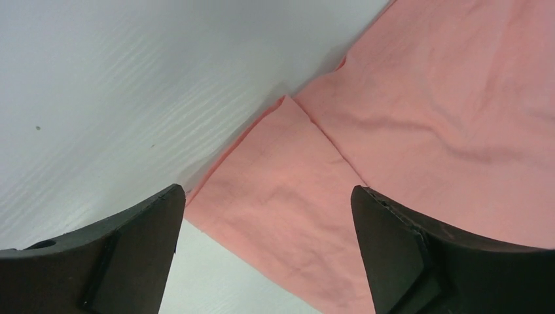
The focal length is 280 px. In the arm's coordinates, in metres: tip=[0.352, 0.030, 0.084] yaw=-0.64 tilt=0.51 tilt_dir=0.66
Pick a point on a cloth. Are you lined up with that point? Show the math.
Cloth: at (425, 123)
Spot straight below the gripper: (259, 148)
Gap right in the image ~ 0.131 m
Gap up in the image ~ 0.014 m
Image right, in the arm's axes = (cos(yaw), sin(yaw)) = (cos(-0.64), sin(-0.64)) = (0.802, -0.597)
Image up, in the arm's axes = (-sin(yaw), cos(yaw)) = (0.597, 0.802)
Move = gap right * image right + gap up * image up = 0.131 * (0.802, -0.597) + 0.014 * (0.597, 0.802) = (0.113, -0.067) m
Goal = tip + move = (0.352, 0.030) + (0.113, -0.067) = (0.465, -0.037) m
Distance to move = sqrt(0.113**2 + (-0.067)**2) = 0.131 m
Lined up (within 0.02 m)? 0.131 >= 0.02, so no
